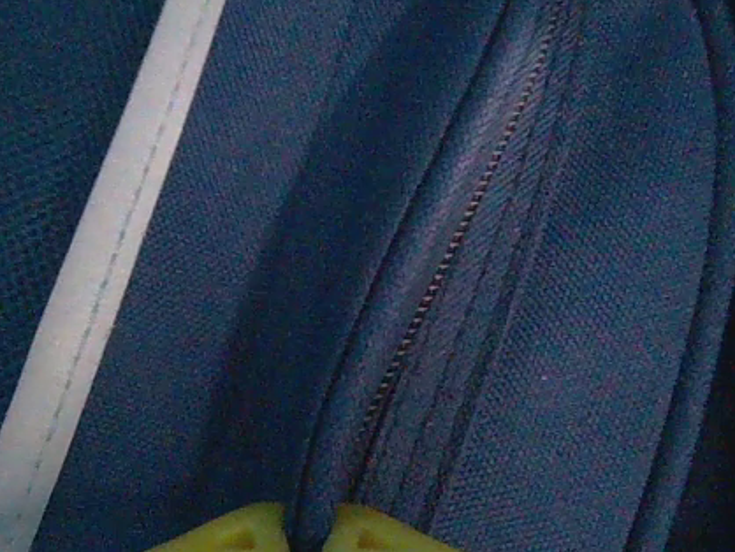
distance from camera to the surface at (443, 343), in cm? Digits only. 9.7
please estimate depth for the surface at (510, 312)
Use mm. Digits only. 109
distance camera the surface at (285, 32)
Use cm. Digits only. 11.5
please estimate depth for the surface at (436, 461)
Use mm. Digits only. 100
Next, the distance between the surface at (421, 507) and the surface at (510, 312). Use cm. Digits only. 3.3
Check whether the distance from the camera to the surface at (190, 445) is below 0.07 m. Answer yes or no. No
